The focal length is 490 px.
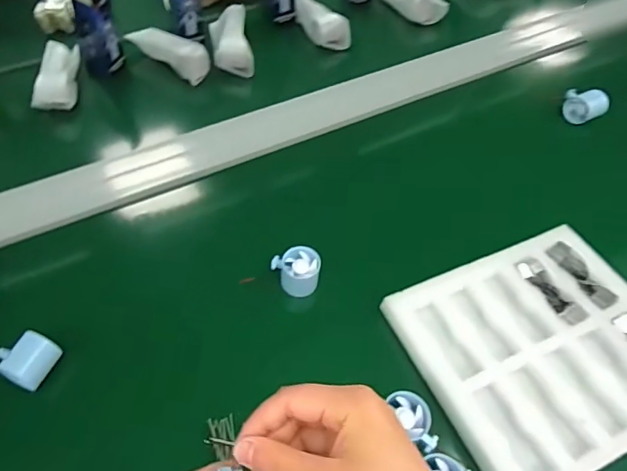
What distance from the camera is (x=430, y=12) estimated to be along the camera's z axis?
1200 mm

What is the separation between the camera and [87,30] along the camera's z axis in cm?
94.1

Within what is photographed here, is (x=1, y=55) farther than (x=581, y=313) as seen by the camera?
Yes

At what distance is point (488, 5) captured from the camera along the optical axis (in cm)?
141.0

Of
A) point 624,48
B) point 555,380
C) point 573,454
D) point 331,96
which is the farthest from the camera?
point 624,48

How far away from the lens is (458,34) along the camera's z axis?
1461mm

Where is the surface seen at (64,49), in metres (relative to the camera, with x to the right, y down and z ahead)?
(-0.541, -0.405, 1.004)

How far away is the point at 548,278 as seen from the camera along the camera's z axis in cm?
74.1

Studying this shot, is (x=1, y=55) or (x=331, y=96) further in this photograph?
(x=1, y=55)

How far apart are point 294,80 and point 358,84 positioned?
0.27 metres

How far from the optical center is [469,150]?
1163 mm

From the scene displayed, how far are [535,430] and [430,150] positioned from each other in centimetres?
67.0

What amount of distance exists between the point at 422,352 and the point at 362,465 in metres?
0.44

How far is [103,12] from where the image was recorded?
91.3 cm

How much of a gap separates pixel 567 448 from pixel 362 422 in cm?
46.8

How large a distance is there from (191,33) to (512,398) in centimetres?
93.7

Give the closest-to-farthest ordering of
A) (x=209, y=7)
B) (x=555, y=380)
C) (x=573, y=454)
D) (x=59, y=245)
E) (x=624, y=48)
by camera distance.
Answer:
(x=573, y=454), (x=555, y=380), (x=59, y=245), (x=209, y=7), (x=624, y=48)

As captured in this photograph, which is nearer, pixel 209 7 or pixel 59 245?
pixel 59 245

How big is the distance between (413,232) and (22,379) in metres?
0.83

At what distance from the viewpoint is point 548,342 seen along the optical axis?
0.68 metres

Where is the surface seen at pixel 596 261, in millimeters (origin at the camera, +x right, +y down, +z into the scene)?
(416, 37, 758)

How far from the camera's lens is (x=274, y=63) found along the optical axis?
1.25 meters

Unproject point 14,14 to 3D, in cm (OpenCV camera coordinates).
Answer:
(-81.5, -60.4, 124.2)
